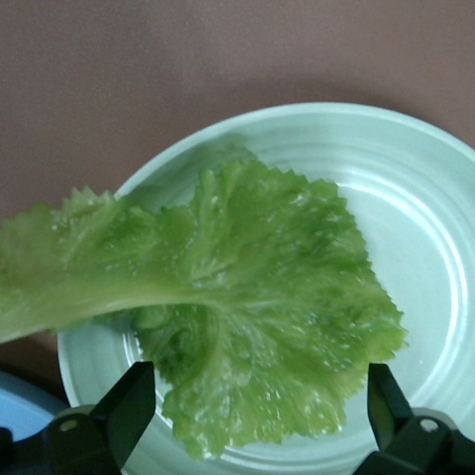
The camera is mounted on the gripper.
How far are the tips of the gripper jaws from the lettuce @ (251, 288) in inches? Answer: 1.9 inches
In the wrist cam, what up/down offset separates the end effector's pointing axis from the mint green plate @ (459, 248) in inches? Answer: Up: 2.3 inches
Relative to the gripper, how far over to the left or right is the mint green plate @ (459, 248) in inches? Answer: Right: 3.4 inches
